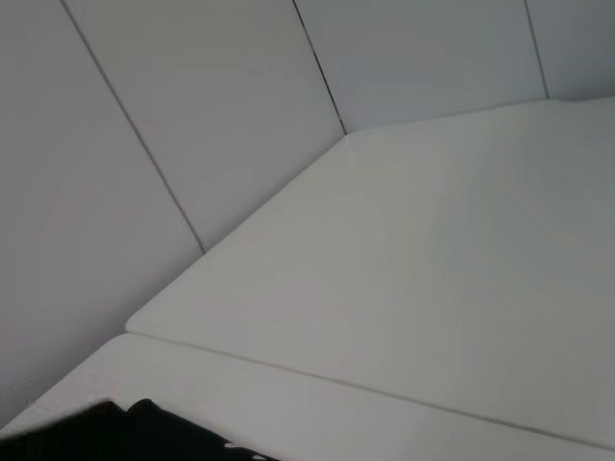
please estimate depth for the spot at pixel (428,131) -> 0.955 meters
Tell me whether the spot at pixel (550,249) is closer to the camera than the spot at pixel (22,364). -> yes
Which one's nearer, the spot at pixel (551,338) or the spot at pixel (42,364)? -> the spot at pixel (551,338)
In this image, which is closer: the spot at pixel (50,32) or the spot at pixel (344,123)? -> the spot at pixel (50,32)
how far between the spot at pixel (344,123) and the spot at pixel (428,131) -> 0.205 meters
